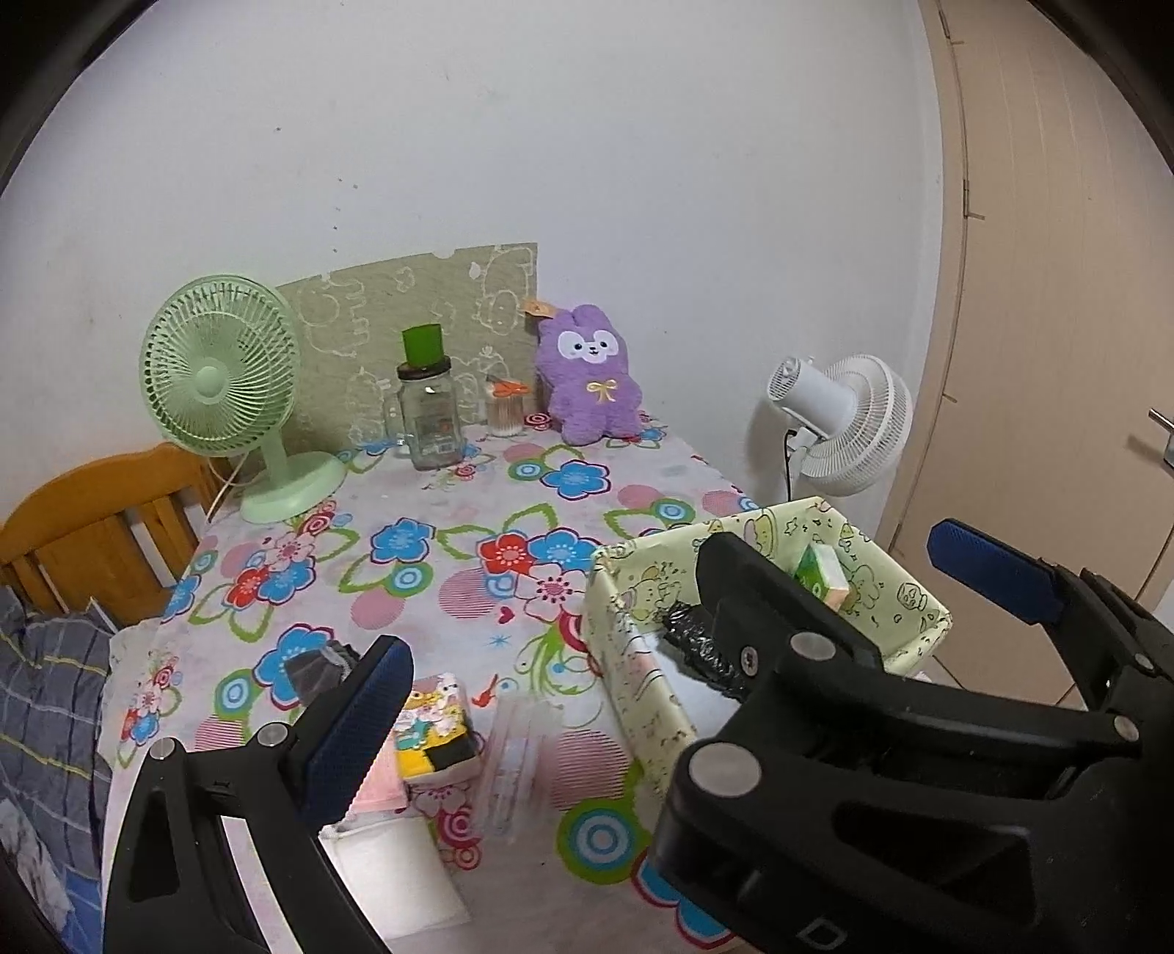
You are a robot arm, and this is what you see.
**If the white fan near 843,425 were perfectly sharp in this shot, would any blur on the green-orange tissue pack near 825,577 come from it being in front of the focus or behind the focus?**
in front of the focus

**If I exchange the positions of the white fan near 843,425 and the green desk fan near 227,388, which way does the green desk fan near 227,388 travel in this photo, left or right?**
right

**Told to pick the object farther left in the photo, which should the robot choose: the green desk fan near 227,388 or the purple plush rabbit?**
the green desk fan

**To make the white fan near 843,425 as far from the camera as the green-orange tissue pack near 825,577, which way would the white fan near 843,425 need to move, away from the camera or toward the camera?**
toward the camera

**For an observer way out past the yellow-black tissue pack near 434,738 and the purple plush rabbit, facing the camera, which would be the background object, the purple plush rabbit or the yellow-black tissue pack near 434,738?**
the yellow-black tissue pack

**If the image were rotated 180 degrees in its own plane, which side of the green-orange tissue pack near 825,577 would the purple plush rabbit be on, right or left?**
right

